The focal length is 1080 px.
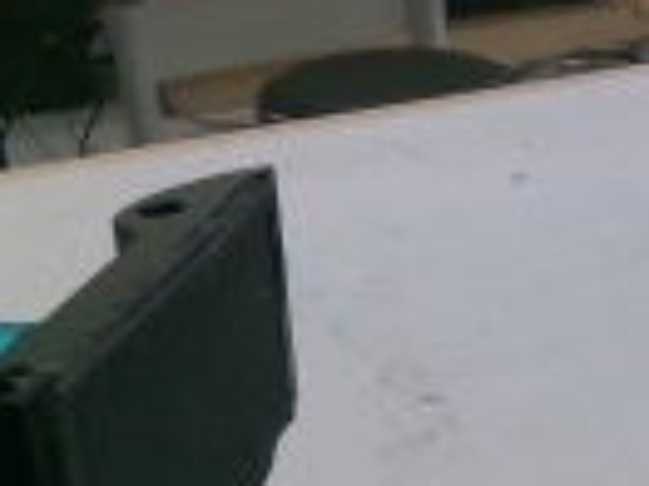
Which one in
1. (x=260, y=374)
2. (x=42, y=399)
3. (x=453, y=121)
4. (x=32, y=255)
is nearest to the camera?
(x=42, y=399)

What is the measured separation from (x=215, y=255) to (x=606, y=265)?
0.769 ft

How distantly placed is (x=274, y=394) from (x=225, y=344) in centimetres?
1.1

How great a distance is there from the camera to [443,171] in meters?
0.39

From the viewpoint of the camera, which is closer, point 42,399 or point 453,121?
point 42,399

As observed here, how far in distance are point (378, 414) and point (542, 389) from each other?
1.48 inches

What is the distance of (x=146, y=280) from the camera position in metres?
0.08

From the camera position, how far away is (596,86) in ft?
1.53

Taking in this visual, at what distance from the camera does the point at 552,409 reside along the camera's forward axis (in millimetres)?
241

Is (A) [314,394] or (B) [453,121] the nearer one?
(A) [314,394]

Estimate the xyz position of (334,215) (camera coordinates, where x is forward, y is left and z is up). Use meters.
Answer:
(0.360, -0.004, 0.009)

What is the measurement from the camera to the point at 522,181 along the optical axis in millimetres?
371

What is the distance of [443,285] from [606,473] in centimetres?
9.9

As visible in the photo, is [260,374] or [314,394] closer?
[260,374]

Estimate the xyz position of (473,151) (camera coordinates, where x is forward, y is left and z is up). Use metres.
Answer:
(0.404, -0.055, 0.034)

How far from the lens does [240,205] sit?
0.304 ft

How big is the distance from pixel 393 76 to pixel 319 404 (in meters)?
1.10

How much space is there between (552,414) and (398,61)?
1184mm

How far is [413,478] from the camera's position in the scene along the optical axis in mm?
225

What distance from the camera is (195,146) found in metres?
0.44

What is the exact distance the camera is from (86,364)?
7.0cm

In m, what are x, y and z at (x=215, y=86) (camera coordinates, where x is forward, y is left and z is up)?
(2.192, 0.199, 0.304)

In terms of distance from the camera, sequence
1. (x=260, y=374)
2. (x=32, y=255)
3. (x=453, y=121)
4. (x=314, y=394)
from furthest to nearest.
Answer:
1. (x=453, y=121)
2. (x=32, y=255)
3. (x=314, y=394)
4. (x=260, y=374)
